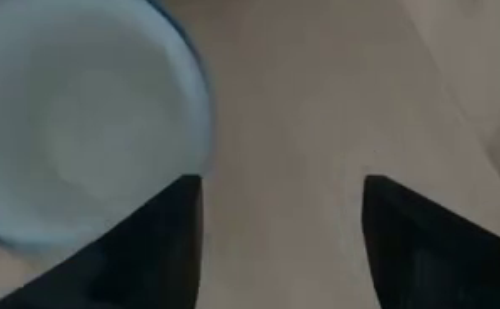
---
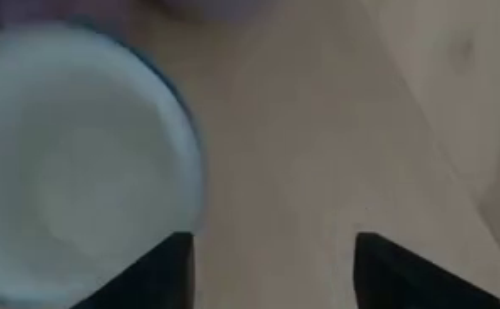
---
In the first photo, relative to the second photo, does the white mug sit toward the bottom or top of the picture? Top
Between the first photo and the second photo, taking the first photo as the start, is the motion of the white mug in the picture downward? Yes
